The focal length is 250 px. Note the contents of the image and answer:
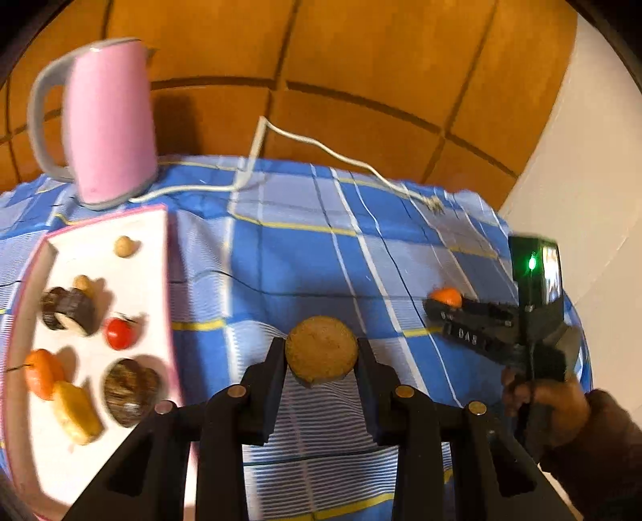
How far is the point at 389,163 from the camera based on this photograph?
495 mm

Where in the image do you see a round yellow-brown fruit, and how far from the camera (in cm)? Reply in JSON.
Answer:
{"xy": [321, 348], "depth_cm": 10.8}

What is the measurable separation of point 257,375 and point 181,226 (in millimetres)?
217

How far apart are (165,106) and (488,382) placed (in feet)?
2.125

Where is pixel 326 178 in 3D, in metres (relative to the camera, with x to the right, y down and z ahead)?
(0.013, -0.182, 0.418)

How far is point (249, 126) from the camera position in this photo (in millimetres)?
385

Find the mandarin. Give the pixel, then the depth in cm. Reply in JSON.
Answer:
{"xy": [445, 295], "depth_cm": 25.0}

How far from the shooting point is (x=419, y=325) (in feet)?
0.815

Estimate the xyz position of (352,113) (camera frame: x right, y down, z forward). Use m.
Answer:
(0.064, -0.323, 0.399)

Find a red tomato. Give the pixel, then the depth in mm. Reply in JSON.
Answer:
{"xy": [119, 334], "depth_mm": 134}

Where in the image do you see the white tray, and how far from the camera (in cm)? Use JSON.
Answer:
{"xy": [149, 225], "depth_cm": 22.3}

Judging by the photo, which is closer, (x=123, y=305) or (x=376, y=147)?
(x=123, y=305)

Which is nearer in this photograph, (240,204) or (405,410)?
(405,410)

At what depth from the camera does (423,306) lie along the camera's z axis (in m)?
0.265

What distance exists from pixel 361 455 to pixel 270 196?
0.330 metres

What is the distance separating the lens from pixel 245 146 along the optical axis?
1.362 ft

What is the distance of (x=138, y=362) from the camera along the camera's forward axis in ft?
0.466

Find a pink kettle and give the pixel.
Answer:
[108, 132]

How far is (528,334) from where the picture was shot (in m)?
0.131

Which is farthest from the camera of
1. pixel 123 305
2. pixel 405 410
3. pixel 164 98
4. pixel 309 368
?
pixel 164 98

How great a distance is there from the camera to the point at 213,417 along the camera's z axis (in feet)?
0.204

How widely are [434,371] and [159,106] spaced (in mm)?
584
